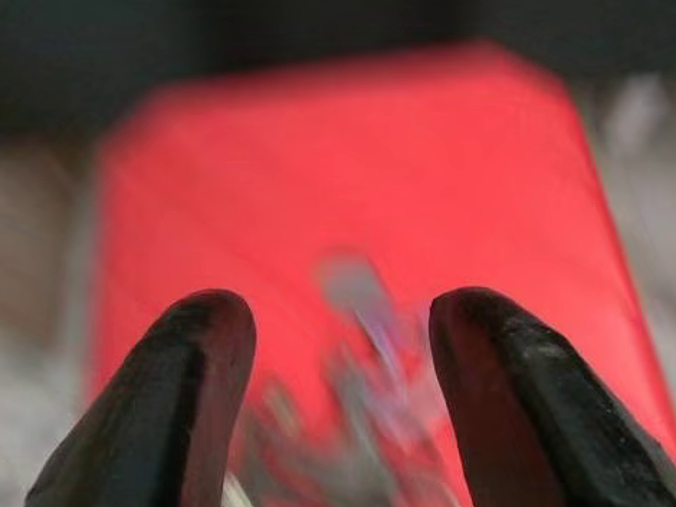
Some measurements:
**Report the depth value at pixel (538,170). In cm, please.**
30.0 cm

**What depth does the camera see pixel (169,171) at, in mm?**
322 mm

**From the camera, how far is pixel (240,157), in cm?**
32.0 cm

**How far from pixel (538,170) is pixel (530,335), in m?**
0.246 m

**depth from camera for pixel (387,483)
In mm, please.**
234 mm

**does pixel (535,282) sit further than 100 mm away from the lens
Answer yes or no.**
yes

